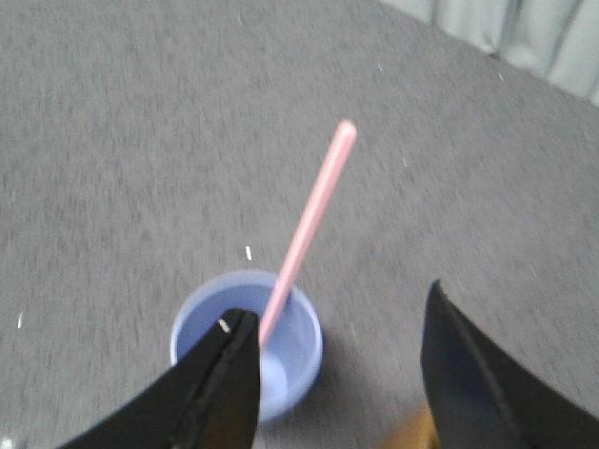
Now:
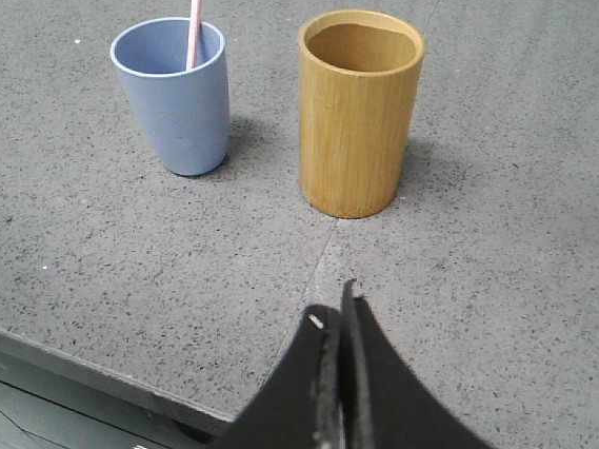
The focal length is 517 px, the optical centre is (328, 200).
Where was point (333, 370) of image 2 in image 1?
on the gripper
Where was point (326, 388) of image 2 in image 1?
on the gripper
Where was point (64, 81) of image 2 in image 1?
[123, 217]
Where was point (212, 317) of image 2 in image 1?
out of view
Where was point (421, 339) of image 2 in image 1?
out of view
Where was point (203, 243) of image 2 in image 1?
out of view
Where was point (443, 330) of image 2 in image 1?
out of view
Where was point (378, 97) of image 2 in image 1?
out of view
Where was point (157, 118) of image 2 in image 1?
hidden
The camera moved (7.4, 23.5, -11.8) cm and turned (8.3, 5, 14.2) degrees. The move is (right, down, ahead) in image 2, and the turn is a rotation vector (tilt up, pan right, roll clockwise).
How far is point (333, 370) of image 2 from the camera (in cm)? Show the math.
Same point in image 1: it moves with the camera, so can't triangulate
Depth ~ 8.7 cm
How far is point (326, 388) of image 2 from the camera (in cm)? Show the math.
Same point in image 1: it moves with the camera, so can't triangulate
Depth ~ 8.0 cm
